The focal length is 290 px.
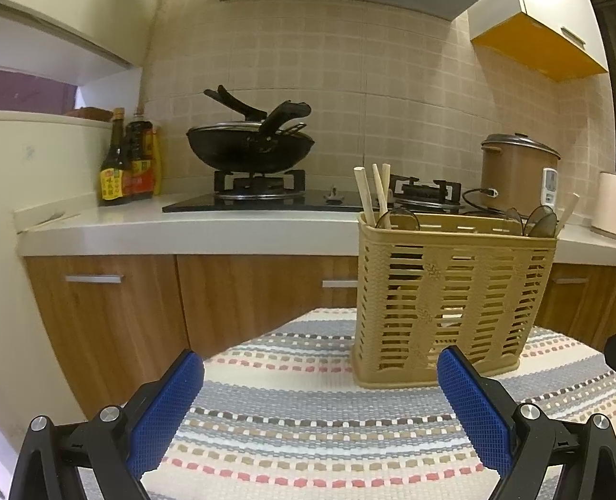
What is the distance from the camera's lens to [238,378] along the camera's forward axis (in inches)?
9.74

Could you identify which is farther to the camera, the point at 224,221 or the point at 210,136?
the point at 210,136

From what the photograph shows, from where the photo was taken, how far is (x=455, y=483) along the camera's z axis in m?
0.129

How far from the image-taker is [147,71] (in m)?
0.808

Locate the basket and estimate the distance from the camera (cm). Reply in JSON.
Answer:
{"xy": [455, 298], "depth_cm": 20.4}

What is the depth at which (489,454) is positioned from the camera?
0.055 m

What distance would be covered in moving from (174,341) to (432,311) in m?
0.423

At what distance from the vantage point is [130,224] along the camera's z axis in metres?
0.384

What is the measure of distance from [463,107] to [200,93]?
93.7 centimetres

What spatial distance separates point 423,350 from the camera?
0.722 feet

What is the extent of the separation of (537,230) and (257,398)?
10.91 inches

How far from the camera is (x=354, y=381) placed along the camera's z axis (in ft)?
0.803

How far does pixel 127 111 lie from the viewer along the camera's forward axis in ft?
2.677

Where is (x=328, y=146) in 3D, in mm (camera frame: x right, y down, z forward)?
(64, -343, 922)

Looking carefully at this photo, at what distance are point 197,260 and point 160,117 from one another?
0.750 m

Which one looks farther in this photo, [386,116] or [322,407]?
[386,116]

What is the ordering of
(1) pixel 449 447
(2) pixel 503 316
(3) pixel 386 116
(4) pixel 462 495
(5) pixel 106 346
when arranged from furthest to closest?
1. (3) pixel 386 116
2. (5) pixel 106 346
3. (2) pixel 503 316
4. (1) pixel 449 447
5. (4) pixel 462 495

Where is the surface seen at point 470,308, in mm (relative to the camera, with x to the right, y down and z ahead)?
(130, 45, 205)

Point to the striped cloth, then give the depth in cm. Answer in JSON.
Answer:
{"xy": [322, 455], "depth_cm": 16.7}
